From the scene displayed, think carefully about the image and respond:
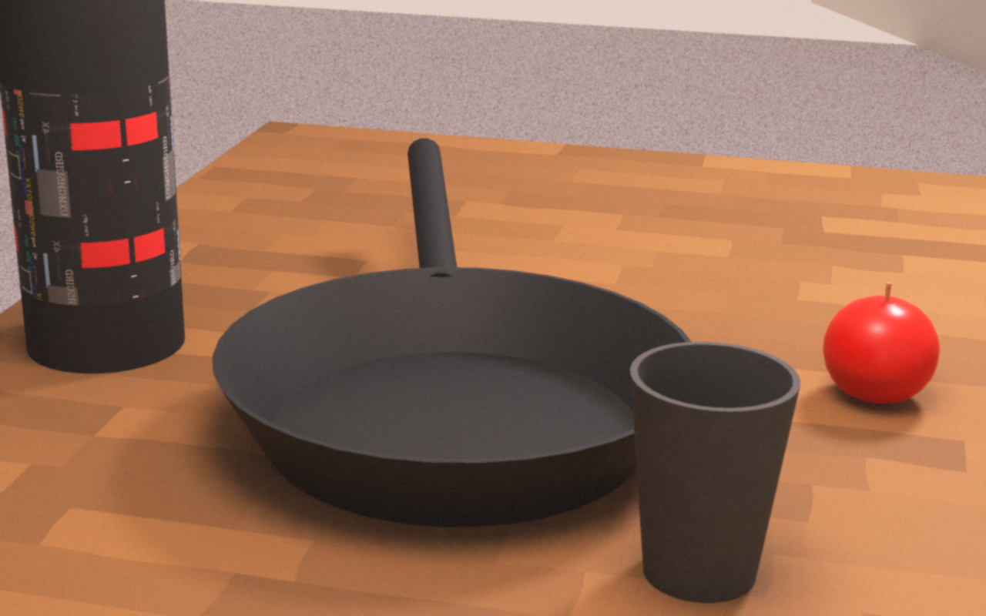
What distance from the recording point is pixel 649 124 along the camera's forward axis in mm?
3925

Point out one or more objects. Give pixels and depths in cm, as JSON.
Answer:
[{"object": "pan", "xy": [443, 383], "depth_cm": 82.3}]

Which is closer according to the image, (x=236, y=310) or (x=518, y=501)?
(x=518, y=501)

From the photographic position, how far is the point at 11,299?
271.6 cm

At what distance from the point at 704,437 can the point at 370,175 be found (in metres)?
0.638

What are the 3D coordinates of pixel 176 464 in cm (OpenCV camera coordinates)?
(-15.3, 7.6, 73.9)

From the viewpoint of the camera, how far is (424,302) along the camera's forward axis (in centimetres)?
86.4

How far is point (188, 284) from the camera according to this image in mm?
963

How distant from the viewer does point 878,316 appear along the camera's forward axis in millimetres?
794

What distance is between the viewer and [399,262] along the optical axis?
3.310 feet

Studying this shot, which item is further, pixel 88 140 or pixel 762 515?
pixel 88 140

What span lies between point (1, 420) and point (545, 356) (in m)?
0.290

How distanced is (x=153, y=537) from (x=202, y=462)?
7.2 centimetres

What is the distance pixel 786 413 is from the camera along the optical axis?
0.605 metres

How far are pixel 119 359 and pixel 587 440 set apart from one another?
0.264 metres

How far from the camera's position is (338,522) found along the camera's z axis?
2.265 feet

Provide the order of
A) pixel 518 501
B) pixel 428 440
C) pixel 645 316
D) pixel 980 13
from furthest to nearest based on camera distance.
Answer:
1. pixel 980 13
2. pixel 645 316
3. pixel 428 440
4. pixel 518 501

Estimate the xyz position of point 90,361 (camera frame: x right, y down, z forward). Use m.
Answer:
(-0.219, 0.029, 0.832)
